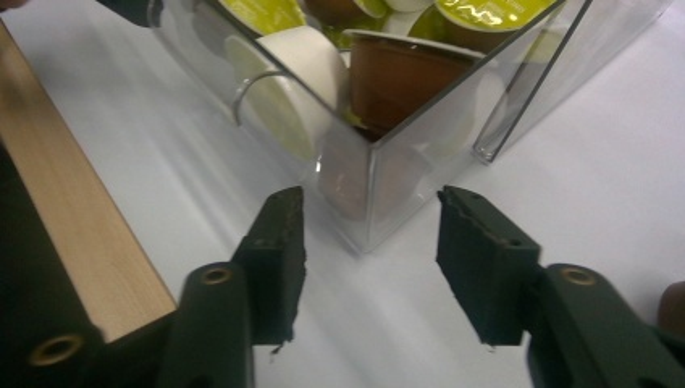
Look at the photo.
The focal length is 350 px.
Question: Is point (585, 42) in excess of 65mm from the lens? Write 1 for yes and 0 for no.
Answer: 1

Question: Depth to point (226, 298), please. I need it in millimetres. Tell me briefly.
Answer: 63mm from the camera.

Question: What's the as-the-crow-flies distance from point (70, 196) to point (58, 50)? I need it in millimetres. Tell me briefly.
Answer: ~123mm

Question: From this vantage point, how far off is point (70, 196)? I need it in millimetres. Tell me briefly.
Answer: Point (70, 196) sits about 225mm away.

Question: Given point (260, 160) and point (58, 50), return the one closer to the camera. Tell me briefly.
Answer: Pretty sure it's point (260, 160).

